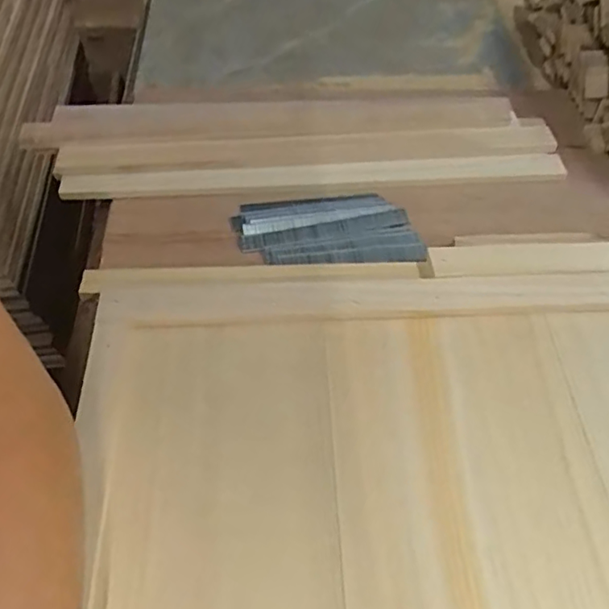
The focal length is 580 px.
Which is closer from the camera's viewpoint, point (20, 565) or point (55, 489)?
point (20, 565)

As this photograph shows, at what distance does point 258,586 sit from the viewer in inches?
11.66

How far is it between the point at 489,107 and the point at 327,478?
0.369 meters

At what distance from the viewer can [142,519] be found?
315 mm

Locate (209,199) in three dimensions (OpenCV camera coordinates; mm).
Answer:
(-79, -87, 479)

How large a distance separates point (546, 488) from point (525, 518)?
23 millimetres

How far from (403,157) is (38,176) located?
0.378 m

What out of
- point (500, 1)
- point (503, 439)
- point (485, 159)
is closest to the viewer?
point (503, 439)

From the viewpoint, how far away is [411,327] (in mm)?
395

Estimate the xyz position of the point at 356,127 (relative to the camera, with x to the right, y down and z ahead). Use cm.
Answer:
(4.6, -15.6, 51.2)

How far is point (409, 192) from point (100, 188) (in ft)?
0.831

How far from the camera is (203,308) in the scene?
0.404 m

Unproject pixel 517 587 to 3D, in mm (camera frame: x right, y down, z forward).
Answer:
(110, 146, 299)

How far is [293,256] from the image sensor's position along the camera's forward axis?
1.430 ft

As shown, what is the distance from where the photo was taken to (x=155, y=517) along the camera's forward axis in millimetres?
316

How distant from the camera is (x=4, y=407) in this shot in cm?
27.0

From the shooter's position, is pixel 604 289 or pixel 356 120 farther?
pixel 356 120

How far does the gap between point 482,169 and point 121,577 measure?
40.8 cm

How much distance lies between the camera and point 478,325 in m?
0.395

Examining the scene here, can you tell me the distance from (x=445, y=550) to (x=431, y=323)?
0.484ft

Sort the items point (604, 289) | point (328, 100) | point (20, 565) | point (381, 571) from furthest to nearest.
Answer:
point (328, 100), point (604, 289), point (381, 571), point (20, 565)

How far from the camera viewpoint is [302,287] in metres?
0.410
